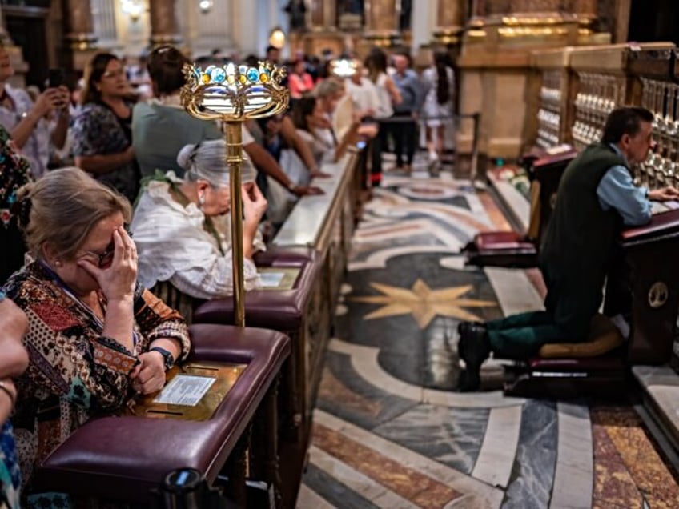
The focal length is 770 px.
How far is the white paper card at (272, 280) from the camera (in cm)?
315.9
